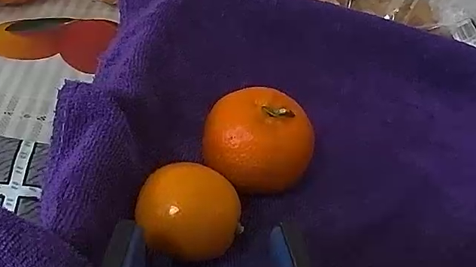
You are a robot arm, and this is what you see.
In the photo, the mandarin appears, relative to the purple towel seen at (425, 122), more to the left.
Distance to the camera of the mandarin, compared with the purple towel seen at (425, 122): closer.
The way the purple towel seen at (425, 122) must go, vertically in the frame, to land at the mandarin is down.
